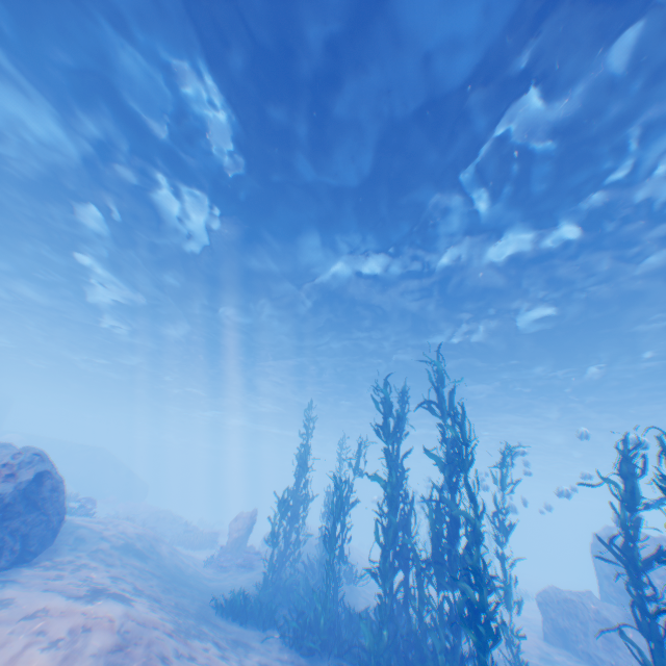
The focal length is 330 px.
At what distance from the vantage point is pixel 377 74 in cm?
818

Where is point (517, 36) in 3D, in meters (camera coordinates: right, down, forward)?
(4.00, -6.41, 7.21)

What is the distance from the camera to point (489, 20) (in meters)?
7.04

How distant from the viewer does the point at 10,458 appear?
29.2 ft

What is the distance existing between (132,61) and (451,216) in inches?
402

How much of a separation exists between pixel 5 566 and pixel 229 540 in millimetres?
11863

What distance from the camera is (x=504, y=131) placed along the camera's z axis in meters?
8.90

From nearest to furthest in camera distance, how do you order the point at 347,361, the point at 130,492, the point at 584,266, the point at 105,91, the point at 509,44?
the point at 509,44, the point at 105,91, the point at 584,266, the point at 347,361, the point at 130,492

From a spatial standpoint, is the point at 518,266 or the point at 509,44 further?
the point at 518,266

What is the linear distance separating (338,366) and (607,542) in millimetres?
18372

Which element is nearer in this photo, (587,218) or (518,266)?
(587,218)

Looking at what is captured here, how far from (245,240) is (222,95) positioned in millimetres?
5640

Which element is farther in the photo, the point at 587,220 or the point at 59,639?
the point at 587,220

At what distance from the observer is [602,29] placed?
22.7 ft

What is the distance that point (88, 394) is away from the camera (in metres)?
45.0

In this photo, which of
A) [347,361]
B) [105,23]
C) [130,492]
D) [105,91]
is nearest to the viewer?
[105,23]

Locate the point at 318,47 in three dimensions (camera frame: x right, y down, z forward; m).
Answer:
(-0.33, -6.76, 7.88)

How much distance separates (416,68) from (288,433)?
151 feet

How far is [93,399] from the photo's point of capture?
1848 inches

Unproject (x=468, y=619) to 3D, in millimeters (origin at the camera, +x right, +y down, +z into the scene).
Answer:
(2746, 5798, 6734)

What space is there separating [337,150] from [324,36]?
8.88 feet

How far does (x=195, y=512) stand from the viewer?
66562mm

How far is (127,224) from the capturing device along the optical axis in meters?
14.2
